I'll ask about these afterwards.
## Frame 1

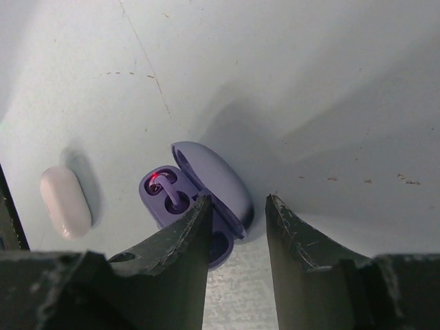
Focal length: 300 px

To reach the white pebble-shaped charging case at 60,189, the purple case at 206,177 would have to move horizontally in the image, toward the left.
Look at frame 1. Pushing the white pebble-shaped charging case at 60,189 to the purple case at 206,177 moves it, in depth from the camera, closer
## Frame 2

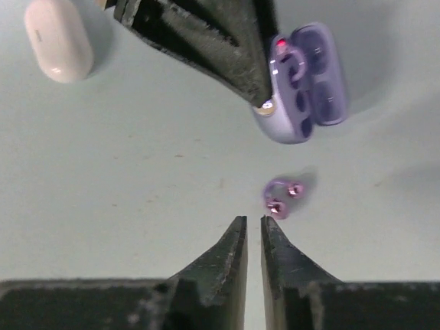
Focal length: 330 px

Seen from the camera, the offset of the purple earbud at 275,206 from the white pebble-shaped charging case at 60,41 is 153 millimetres to the right, 117 millimetres down and 2 millimetres back.
